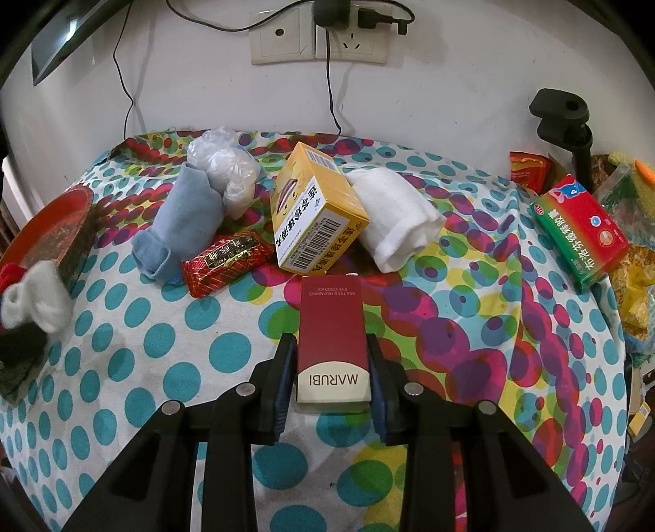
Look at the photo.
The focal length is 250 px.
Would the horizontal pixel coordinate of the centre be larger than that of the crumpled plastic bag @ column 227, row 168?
yes

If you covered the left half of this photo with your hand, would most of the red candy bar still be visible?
no

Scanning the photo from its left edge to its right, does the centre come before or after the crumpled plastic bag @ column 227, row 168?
after

